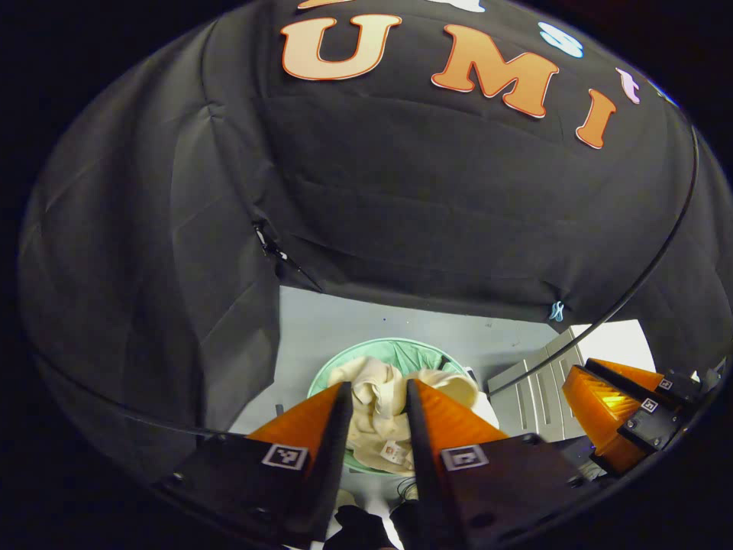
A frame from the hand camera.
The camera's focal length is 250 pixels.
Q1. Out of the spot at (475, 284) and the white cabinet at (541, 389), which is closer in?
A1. the white cabinet at (541, 389)

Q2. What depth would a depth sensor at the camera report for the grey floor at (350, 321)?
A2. 107.0cm

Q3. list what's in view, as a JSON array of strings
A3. ["black fabric backdrop", "orange letters", "round green container", "beige cloth", "white drawer unit", "small blue clip", "gripper with orange fingers", "grey floor"]

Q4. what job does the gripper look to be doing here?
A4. handling cloth in a basket

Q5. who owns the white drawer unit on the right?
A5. Can't tell who owns it from a photo.

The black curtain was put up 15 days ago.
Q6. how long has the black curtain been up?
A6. 15 days

